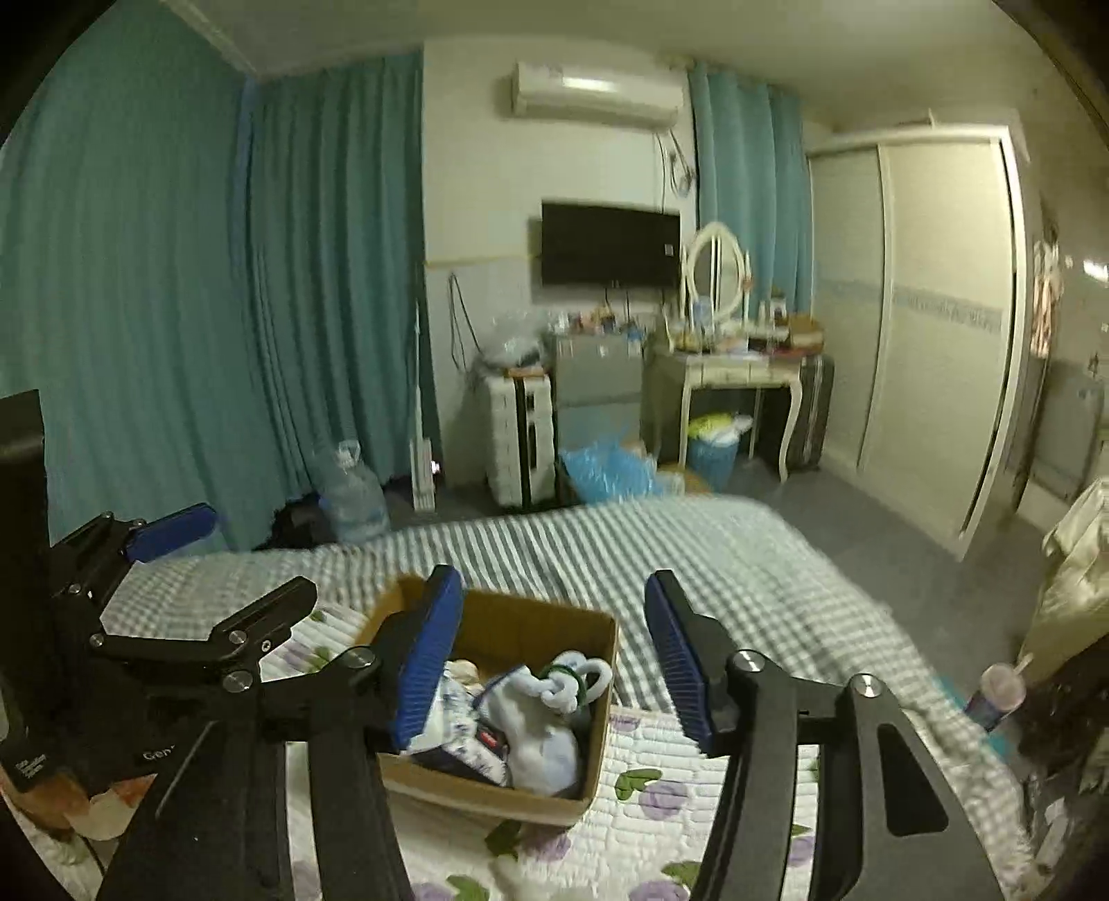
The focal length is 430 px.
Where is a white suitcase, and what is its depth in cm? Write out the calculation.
Pixel: (521, 421)
Edge pixels: (489, 443), (553, 441)
Size in the image = √((553 − 489)² + (443 − 441)²) = 64 px
Physical size ≈ 27.4 cm
Depth = focal length × physical size / size in the image = 430 × 27.4 / 64 = 184.1 cm
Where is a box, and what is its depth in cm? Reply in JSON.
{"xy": [502, 630], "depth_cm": 39.9}
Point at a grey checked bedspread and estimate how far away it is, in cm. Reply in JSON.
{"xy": [741, 564], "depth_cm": 55.1}
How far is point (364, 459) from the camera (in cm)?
210.0
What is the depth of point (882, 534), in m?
1.58
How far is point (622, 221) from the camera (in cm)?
182.2
